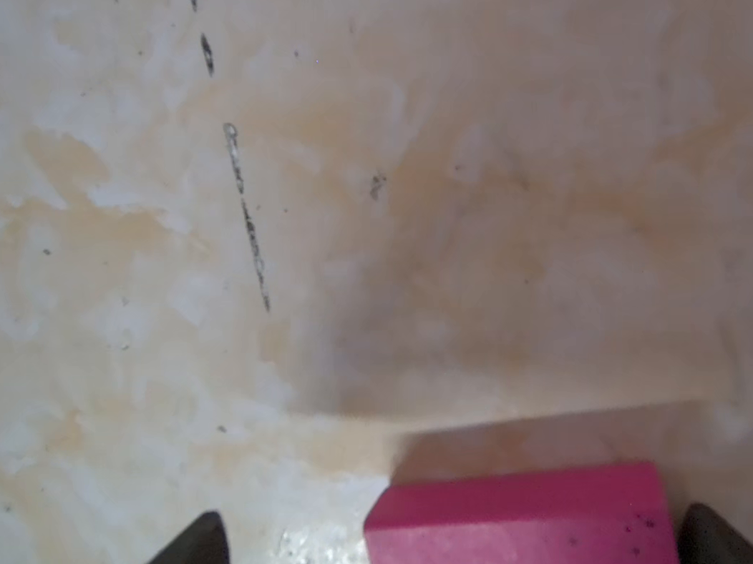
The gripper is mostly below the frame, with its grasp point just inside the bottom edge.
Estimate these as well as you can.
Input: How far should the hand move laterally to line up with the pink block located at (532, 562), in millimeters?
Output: right 17
